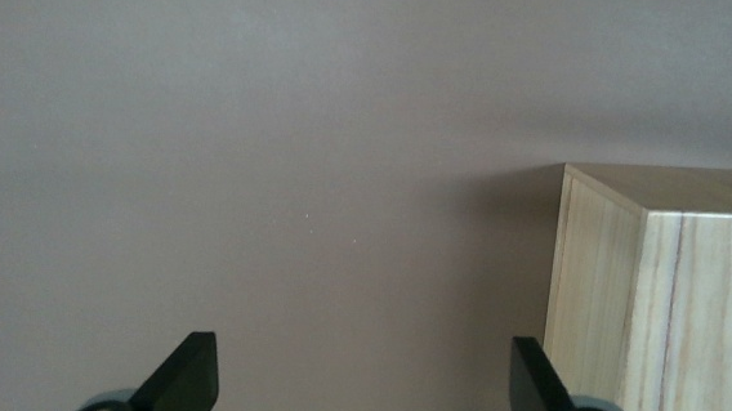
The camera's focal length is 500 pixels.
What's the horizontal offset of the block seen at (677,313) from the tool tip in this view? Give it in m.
My estimate is 0.240 metres to the right.
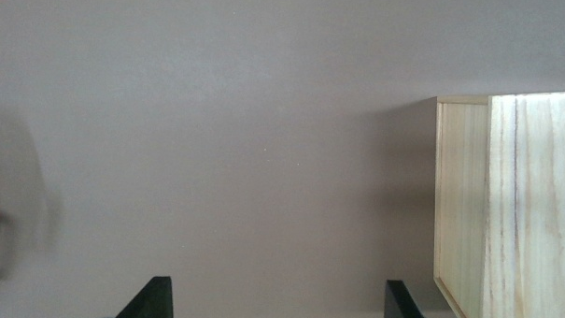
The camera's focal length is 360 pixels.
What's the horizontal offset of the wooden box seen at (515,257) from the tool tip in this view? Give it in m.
My estimate is 0.282 metres to the right.
